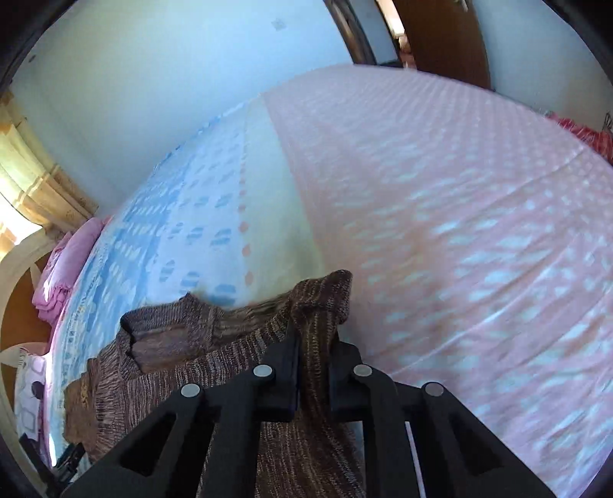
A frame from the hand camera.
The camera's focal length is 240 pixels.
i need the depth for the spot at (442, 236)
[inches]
About 4.7 in from the camera.
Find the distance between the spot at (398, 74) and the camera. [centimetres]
Depth: 33.9 cm.
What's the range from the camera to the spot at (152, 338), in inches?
The spot at (152, 338) sits about 6.7 in away.
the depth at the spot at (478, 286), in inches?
About 3.7 in from the camera.
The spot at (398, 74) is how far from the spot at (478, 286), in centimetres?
Somewhere around 47.7 cm.
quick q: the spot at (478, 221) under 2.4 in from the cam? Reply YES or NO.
NO
